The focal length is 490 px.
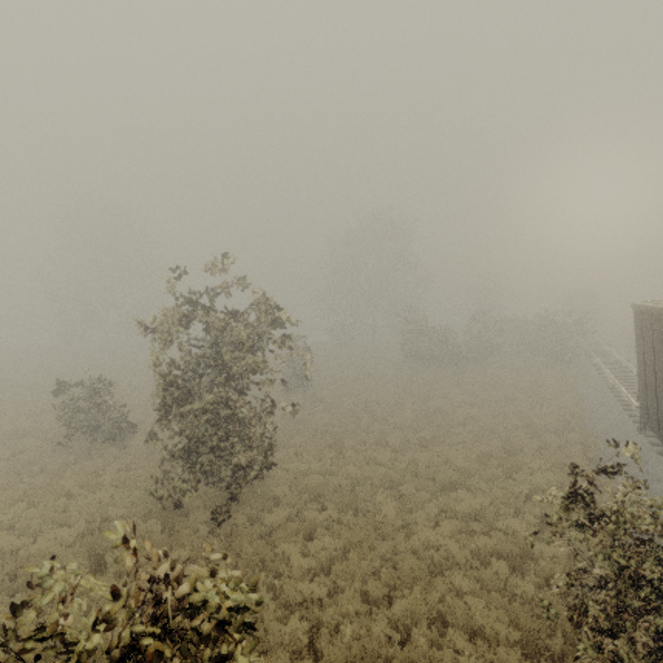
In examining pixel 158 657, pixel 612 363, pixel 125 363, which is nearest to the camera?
pixel 158 657

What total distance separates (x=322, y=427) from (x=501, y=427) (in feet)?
24.3

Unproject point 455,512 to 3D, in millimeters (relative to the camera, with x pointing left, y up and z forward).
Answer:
(-3126, -4650, 14056)

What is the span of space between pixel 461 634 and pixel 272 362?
33.5 metres

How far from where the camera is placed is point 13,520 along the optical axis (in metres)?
13.0

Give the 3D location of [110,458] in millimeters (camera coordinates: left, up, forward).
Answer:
(7963, -4485, 17516)

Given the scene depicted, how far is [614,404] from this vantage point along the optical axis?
24.6 meters

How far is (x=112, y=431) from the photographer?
1963 cm

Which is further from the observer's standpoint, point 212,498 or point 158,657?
point 212,498

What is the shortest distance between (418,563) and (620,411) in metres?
16.0

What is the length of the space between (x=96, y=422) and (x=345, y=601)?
43.3 ft

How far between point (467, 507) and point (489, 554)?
5.50ft

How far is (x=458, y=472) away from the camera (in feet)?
55.6

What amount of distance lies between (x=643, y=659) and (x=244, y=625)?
5473 mm

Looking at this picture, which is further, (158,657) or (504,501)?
(504,501)

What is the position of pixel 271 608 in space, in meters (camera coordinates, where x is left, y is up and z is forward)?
(1.17, -4.96, 9.53)

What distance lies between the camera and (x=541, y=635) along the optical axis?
896 centimetres

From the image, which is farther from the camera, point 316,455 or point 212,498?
point 316,455

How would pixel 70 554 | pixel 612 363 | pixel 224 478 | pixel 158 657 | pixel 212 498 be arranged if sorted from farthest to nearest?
1. pixel 612 363
2. pixel 212 498
3. pixel 224 478
4. pixel 70 554
5. pixel 158 657

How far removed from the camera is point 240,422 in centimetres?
1290

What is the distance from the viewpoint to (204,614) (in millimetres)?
4676
